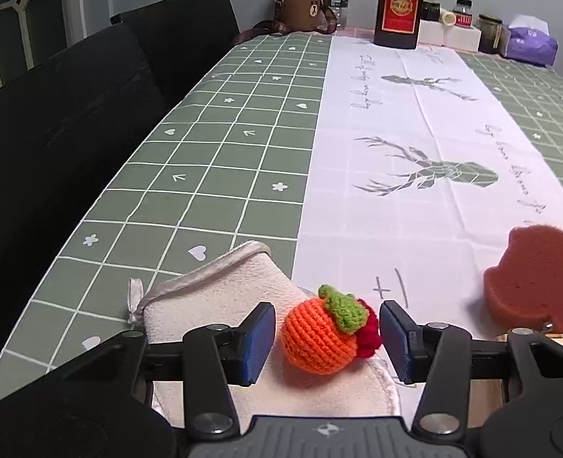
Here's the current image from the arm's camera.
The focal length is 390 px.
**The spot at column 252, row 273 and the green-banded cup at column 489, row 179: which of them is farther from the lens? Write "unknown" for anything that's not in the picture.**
unknown

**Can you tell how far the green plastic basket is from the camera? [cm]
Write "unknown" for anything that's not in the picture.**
unknown

**Depth comparison between the spot at column 503, row 333 and the table at column 221, row 120: which is farther? Write "unknown" for anything that's not in the picture.**
table at column 221, row 120

**Give a pixel on a white cloth, and its distance along the optical axis in cm. Write "unknown" for anything that's not in the picture.**
column 211, row 292, 22.4 cm

**Locate a crocheted orange with one point. Write "unknown" for anything that's not in the picture.**
column 319, row 336

